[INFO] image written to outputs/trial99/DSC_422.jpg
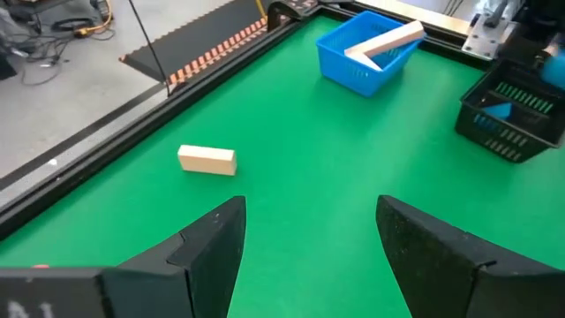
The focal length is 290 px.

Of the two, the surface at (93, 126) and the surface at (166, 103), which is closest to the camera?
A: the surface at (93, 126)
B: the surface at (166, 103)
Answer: B
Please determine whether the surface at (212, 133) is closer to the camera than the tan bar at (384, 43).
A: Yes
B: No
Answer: A
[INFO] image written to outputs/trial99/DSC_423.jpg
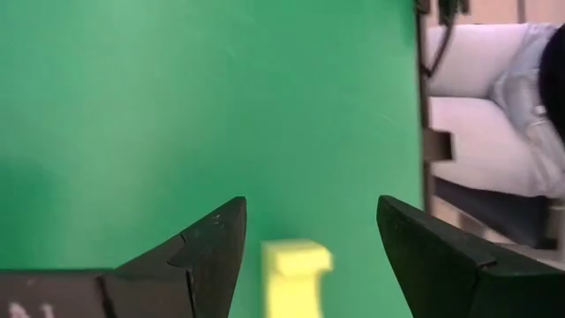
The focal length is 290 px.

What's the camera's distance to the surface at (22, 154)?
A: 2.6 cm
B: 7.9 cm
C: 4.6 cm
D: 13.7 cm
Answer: D
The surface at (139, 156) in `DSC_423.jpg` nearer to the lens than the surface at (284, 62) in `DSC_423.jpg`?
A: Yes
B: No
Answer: A
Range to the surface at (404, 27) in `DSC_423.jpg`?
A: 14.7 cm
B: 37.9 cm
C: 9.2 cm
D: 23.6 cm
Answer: D
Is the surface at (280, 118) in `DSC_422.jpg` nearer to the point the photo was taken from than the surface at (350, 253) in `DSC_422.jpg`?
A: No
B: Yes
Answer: A
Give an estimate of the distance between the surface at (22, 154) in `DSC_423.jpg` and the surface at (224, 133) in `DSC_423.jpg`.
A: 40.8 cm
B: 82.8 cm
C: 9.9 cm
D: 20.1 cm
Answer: C
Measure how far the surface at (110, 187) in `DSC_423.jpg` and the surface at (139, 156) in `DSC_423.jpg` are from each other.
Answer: 2.2 cm
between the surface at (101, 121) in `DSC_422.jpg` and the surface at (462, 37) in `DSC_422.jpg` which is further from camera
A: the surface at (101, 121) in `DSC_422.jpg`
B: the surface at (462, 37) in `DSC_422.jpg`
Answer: A
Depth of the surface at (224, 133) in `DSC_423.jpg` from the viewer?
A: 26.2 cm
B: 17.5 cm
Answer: B
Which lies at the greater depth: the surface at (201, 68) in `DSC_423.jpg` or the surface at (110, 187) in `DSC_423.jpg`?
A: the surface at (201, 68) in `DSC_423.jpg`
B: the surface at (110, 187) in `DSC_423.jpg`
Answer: A
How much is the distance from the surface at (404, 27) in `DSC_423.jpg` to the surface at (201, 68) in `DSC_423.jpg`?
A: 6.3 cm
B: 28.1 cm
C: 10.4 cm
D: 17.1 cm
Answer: D
